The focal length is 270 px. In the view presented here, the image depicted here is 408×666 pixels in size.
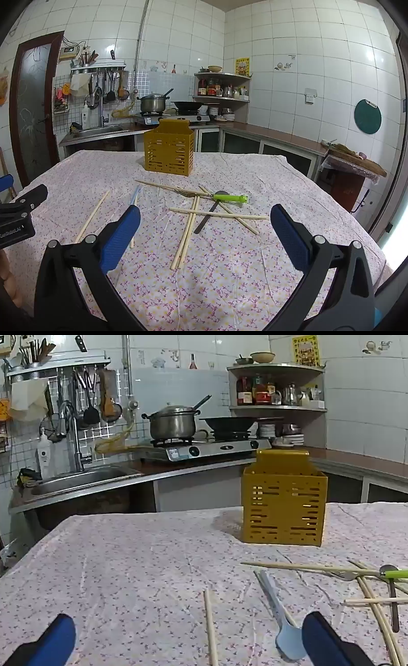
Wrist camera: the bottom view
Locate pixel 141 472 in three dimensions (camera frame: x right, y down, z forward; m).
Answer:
(-0.276, -0.126, 1.202)

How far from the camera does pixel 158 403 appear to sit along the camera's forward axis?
1.713 m

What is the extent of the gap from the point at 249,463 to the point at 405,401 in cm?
120.6

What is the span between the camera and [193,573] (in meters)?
0.410

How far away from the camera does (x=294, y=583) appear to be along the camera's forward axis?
371 millimetres

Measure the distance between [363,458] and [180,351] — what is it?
56.32 inches

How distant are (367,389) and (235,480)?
1.221 m

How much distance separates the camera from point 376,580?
35.7 centimetres

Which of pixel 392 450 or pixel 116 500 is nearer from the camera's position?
pixel 116 500

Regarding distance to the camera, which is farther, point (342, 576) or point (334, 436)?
point (334, 436)

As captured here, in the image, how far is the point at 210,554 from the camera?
0.467 metres

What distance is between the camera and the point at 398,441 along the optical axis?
4.932 ft

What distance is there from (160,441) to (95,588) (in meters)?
1.180

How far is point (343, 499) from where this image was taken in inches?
56.63

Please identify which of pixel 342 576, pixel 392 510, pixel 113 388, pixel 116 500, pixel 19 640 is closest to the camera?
pixel 19 640

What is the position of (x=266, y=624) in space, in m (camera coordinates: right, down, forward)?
(0.076, 0.144, 0.294)

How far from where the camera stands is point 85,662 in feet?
0.755

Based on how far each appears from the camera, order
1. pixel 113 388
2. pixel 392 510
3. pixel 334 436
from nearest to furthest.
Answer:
pixel 392 510 → pixel 113 388 → pixel 334 436

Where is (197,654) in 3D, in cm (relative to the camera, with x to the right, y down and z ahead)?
(-0.6, 15.9, 25.4)

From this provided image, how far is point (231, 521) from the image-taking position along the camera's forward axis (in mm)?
608

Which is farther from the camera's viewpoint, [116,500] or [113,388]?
[113,388]

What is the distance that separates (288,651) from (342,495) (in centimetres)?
139.4

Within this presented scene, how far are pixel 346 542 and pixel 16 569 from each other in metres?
0.636
